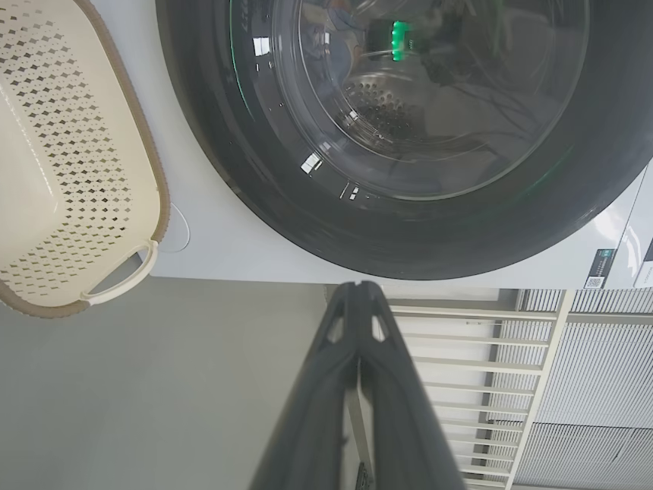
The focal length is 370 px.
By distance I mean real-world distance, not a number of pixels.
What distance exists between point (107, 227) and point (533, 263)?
53.3cm

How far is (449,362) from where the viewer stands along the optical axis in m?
1.73

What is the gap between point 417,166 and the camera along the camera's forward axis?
41.2 cm

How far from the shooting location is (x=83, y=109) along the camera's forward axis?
0.44 metres

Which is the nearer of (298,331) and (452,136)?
(452,136)

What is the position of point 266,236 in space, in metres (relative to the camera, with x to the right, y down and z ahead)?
(-0.078, -0.011, 0.514)

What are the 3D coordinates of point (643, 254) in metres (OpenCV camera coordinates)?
(0.383, 0.013, 0.404)

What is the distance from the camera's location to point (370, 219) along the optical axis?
0.42m

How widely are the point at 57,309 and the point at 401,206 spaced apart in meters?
0.34

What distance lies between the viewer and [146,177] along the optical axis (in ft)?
1.57

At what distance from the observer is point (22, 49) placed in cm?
39.9

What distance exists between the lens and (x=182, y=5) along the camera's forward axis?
325 millimetres

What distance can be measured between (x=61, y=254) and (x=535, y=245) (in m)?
0.54

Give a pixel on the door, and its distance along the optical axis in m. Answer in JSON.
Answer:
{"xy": [414, 226], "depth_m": 0.410}

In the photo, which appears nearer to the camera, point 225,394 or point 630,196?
point 630,196

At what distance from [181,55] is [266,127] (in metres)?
0.10

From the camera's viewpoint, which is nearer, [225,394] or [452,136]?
[452,136]

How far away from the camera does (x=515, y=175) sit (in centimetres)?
36.1
